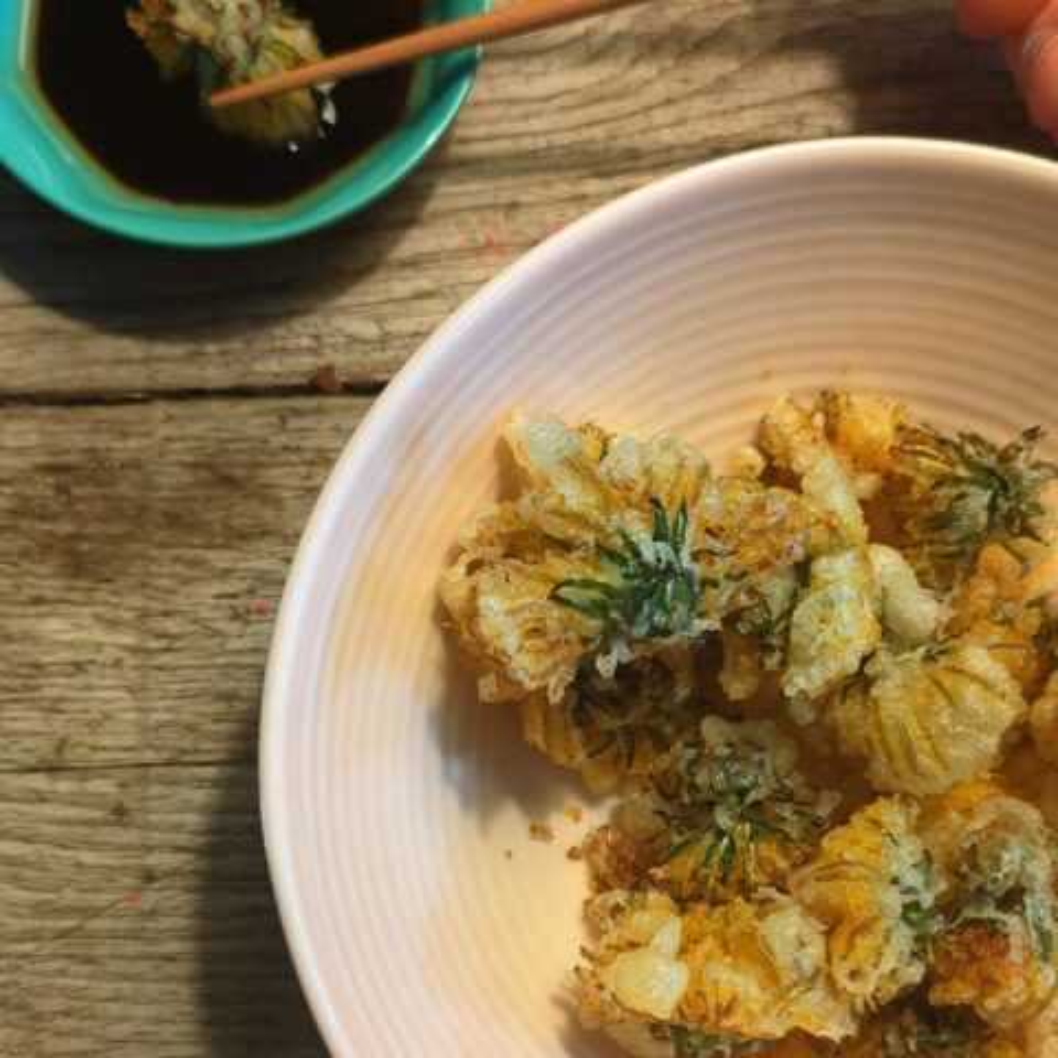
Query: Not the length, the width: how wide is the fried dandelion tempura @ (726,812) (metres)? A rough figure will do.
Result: I'd say 0.03 metres.
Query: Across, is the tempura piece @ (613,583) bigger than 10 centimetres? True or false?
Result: false
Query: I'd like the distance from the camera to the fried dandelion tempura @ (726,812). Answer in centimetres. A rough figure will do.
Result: Maybe 31 centimetres.
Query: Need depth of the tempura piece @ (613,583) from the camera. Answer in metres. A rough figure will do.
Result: Roughly 0.30 metres.
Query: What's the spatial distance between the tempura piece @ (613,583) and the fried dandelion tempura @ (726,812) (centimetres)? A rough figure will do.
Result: Around 4 centimetres, point to point.
